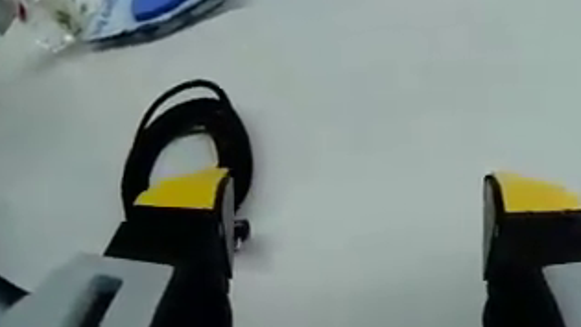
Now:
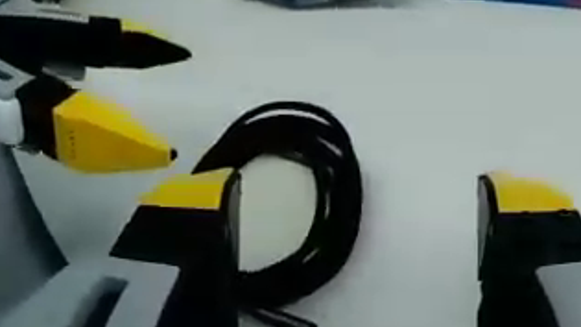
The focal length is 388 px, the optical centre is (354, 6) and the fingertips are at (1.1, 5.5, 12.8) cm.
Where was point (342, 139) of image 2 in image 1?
[227, 106]
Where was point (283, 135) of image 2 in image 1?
[184, 118]
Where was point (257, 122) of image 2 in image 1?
[160, 118]
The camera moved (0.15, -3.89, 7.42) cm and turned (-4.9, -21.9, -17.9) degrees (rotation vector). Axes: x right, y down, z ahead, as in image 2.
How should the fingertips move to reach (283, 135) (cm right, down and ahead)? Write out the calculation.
Match in image 1: (184, 118)
Lens distortion: significant, but it mostly cancels in the depth
Corrected for the turn = (184, 118) rotated by (4.9, 21.9, 17.9) degrees = (323, 45)
Shift in y = 45 - 135 = -90 px
Pixels from centre = 45 - 6 = 39 px
Depth = (focal length × move down - pixels from centre × move ahead) / shift = (388 × (-3.89) - 39 × 7.42) / (-90) = (-1509.32 - 289.38) / (-90) = -1798.7 / (-90) = 20.0 cm
Right of the camera ≈ -3.9 cm
Down from the camera ≈ 7.0 cm
From the fingertips = (right, down, depth) - fingertips = (-3.9, 7.0, 20.0) - (1.1, 5.5, 12.8) = (-5.0, 1.5, 7.2) cm
Is that point where the fingertips would close? no
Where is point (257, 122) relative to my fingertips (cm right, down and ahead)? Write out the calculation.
Match in image 1: (160, 118)
Lens distortion: significant, but it mostly cancels in the depth
Corrected for the turn = (160, 118) rotated by (4.9, 21.9, 17.9) degrees = (306, 37)
Shift in y = 37 - 122 = -85 px
Pixels from centre = 37 - 6 = 31 px
Depth = (focal length × move down - pixels from centre × move ahead) / shift = (388 × (-3.89) - 31 × 7.42) / (-85) = (-1509.32 - 230.02) / (-85) = -1739.34 / (-85) = 20.5 cm
Right of the camera ≈ -5.4 cm
Down from the camera ≈ 6.5 cm
From the fingertips = (right, down, depth) - fingertips = (-5.4, 6.5, 20.5) - (1.1, 5.5, 12.8) = (-6.5, 1.0, 7.7) cm
Is that point where the fingertips would close? no
